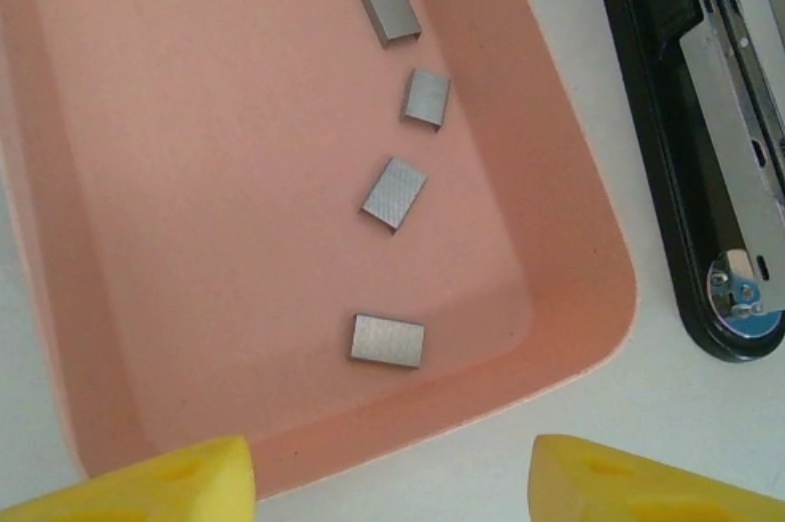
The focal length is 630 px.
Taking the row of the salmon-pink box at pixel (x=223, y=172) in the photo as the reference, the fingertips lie below it.
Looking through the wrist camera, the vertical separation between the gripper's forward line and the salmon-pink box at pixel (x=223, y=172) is 1 centimetre up.
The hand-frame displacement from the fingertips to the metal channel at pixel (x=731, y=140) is 11 centimetres to the right, 1 centimetre up and 12 centimetres forward.
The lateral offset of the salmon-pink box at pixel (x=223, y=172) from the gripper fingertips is 5 centimetres to the left.
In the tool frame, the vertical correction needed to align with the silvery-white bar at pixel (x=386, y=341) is 3 centimetres down.
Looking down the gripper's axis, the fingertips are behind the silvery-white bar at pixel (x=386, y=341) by 7 centimetres.
